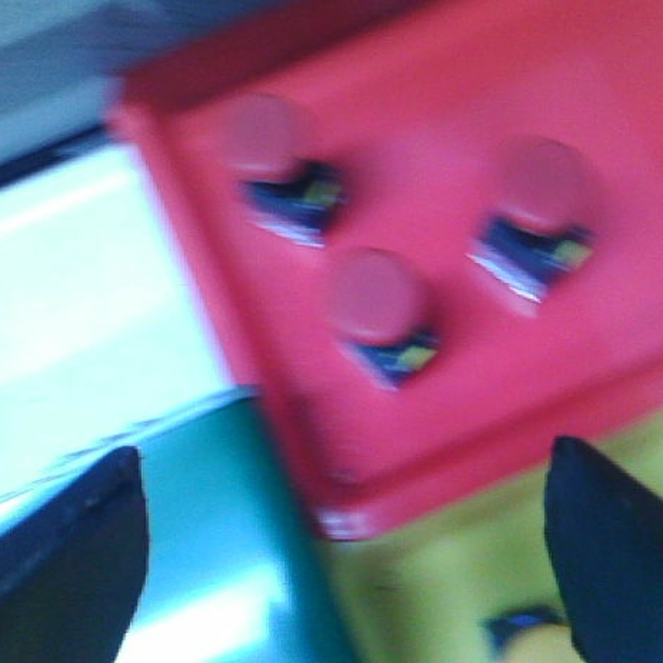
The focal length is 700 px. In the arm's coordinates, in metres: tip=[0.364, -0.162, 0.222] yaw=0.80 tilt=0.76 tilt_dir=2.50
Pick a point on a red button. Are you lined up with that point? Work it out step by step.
Red button: pixel (380, 299)
Spot straight below the gripper: (419, 556)
Gap right in the image ≈ -0.006 m
Gap up in the image ≈ 0.086 m
Image right, in the arm's axes = (cos(yaw), sin(yaw)) = (cos(0.80), sin(0.80)) = (0.697, 0.717)
Image up, in the arm's axes = (-sin(yaw), cos(yaw)) = (-0.717, 0.697)
Move = gap right · image right + gap up · image up = -0.006 · (0.697, 0.717) + 0.086 · (-0.717, 0.697) = (-0.066, 0.056) m
Goal = tip + move = (0.364, -0.162) + (-0.066, 0.056) = (0.298, -0.106) m
Distance to move = √((-0.066)² + 0.056²) = 0.087 m
Lined up (within 0.02 m)? 0.087 ≥ 0.02, so no
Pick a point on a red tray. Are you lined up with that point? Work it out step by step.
Red tray: pixel (659, 76)
Spot straight below the gripper: (419, 556)
Gap right in the image ≈ 0.136 m
Gap up in the image ≈ 0.229 m
Image right, in the arm's axes = (cos(yaw), sin(yaw)) = (cos(0.80), sin(0.80)) = (0.697, 0.717)
Image up, in the arm's axes = (-sin(yaw), cos(yaw)) = (-0.717, 0.697)
Move = gap right · image right + gap up · image up = 0.136 · (0.697, 0.717) + 0.229 · (-0.717, 0.697) = (-0.069, 0.257) m
Goal = tip + move = (0.364, -0.162) + (-0.069, 0.257) = (0.295, 0.095) m
Distance to move = √((-0.069)² + 0.257²) = 0.266 m
Lined up (within 0.02 m)? 0.266 ≥ 0.02, so no
